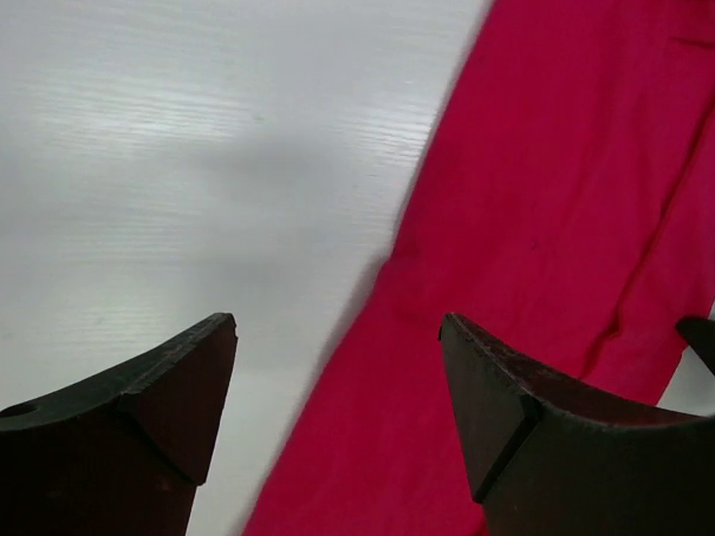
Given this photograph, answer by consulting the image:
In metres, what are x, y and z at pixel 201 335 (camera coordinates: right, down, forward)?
(-0.041, 0.018, 0.121)

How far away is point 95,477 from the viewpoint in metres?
0.07

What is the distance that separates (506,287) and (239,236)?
166 millimetres

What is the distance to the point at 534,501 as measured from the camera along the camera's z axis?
0.08 metres

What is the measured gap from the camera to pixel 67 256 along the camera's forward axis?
0.758 ft

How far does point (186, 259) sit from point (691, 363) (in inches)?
14.43

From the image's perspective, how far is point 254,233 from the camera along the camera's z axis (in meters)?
0.25

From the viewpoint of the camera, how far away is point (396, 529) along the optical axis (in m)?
0.31

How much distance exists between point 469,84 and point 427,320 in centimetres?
13.8

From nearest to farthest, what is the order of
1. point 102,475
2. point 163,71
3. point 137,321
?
point 102,475 → point 163,71 → point 137,321

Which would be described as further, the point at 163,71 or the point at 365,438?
the point at 365,438

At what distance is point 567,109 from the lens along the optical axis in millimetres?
269

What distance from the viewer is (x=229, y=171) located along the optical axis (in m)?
0.24

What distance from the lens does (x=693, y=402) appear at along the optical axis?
0.36m

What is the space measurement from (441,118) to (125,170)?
0.553 feet

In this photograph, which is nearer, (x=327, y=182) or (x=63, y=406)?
(x=63, y=406)

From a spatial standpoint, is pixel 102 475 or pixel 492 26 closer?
pixel 102 475

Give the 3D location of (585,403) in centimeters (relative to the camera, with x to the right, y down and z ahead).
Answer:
(3.8, 2.2, 7.6)

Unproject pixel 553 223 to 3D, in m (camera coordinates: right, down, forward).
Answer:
(0.122, -0.028, 0.287)

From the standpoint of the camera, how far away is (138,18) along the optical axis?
21.5 cm

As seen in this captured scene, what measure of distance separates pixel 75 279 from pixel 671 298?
0.38 meters

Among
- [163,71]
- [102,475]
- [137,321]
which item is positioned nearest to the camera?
[102,475]

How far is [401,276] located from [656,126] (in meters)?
0.19
